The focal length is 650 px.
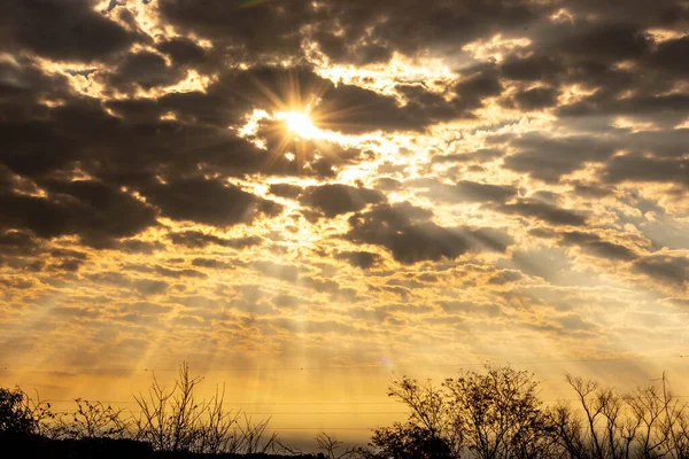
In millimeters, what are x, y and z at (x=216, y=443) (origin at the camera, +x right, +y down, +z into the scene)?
(-5637, 9429, 28734)

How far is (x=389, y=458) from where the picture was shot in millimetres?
73500

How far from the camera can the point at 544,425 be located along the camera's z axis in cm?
7825

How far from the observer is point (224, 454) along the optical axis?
3253 cm

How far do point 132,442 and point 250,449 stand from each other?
8175 millimetres

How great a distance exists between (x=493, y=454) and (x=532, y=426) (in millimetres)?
5819

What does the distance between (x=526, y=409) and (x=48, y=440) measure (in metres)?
60.8

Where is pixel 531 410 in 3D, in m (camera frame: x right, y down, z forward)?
(22.59, 21.89, 79.00)

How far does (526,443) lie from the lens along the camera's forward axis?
78.2 meters

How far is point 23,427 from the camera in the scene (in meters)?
35.3

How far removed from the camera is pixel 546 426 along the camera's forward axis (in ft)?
257

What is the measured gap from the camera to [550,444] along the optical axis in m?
78.3

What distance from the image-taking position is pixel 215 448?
29.0 m

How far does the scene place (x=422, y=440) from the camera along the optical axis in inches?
2968

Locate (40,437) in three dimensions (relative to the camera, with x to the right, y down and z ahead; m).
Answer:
(-15.90, 10.91, 34.16)
